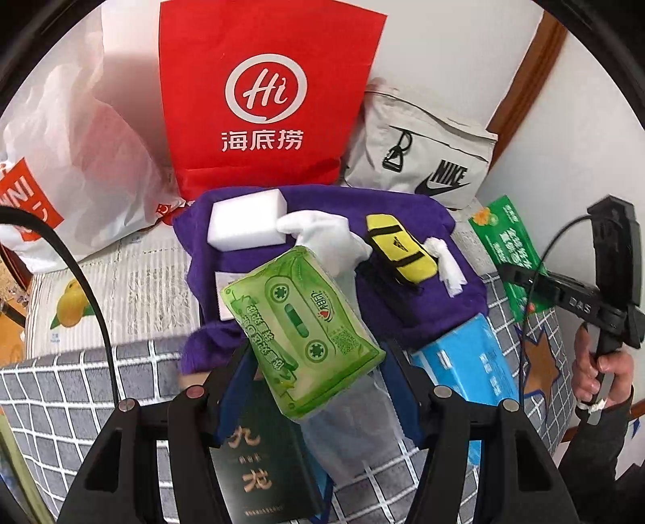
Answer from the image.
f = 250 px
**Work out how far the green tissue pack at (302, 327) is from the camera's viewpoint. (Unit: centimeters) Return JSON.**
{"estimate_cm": 10.2}

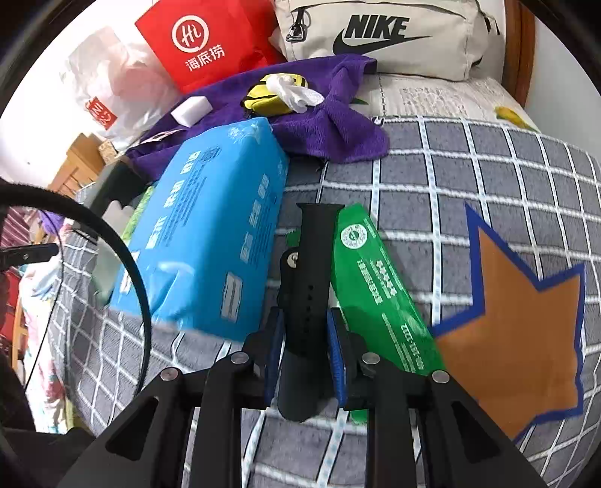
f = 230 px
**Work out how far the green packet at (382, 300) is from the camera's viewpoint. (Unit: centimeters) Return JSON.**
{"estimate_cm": 11.8}

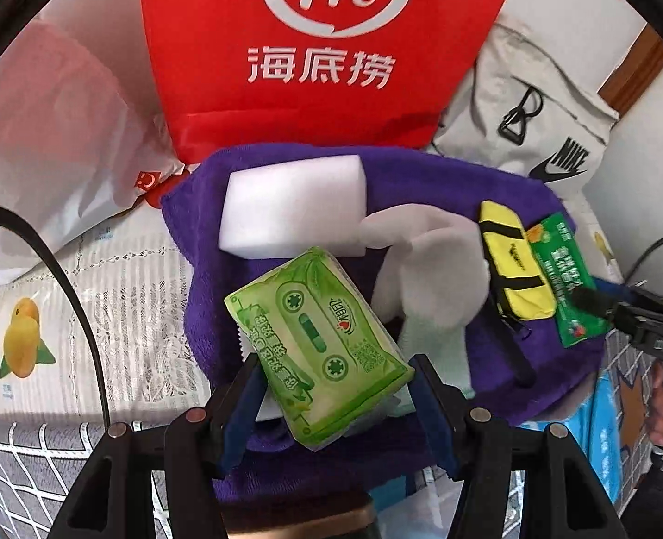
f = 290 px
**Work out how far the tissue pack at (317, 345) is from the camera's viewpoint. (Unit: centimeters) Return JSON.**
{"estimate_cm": 10.3}

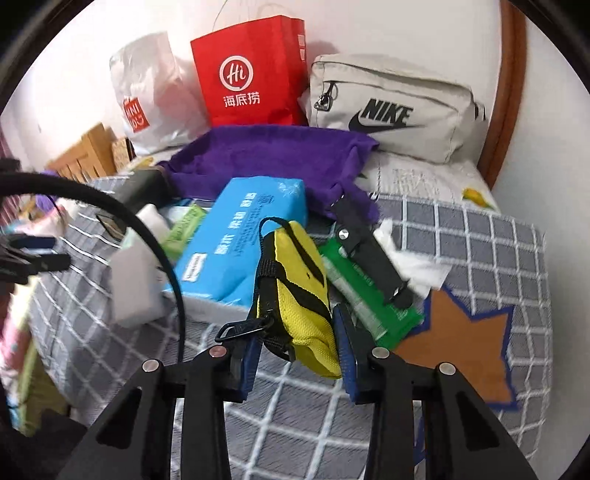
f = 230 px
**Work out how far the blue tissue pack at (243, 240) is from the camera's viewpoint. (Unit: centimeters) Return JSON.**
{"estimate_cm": 19.0}

